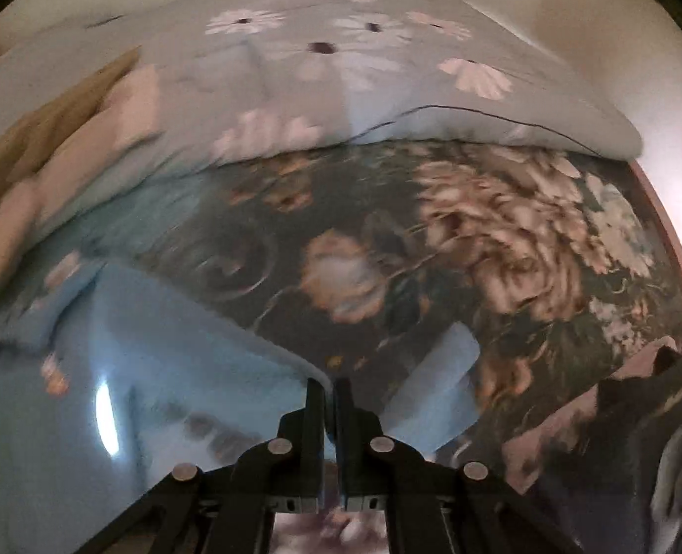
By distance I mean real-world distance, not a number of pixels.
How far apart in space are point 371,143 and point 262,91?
137 millimetres

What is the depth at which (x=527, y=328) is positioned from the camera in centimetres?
25.2

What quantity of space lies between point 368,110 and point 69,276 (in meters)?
0.36

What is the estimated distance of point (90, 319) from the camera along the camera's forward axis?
217mm

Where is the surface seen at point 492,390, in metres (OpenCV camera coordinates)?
(0.133, 0.094, 0.227)

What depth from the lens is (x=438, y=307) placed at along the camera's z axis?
0.835 feet

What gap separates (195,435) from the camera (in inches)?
7.60

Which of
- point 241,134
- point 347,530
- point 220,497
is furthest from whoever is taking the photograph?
point 241,134

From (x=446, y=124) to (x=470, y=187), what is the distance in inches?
3.18

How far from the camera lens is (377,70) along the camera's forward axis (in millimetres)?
307

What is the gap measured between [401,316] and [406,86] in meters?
0.27

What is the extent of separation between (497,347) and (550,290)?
10.3 cm

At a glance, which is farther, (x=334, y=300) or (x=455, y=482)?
(x=334, y=300)

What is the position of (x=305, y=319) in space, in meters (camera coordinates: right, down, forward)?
(-0.028, 0.034, 0.242)

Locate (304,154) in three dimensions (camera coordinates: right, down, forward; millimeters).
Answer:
(-38, -134, 309)

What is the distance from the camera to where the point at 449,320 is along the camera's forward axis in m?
0.25

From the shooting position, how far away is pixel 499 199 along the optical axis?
31.0 cm

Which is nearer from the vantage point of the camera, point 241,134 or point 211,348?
point 211,348

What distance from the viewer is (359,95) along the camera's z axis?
0.29 metres

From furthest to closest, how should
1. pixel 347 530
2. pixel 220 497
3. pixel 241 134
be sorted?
1. pixel 241 134
2. pixel 347 530
3. pixel 220 497

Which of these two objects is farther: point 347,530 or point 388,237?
point 388,237

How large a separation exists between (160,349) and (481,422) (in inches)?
10.67

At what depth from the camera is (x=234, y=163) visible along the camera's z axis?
0.989ft
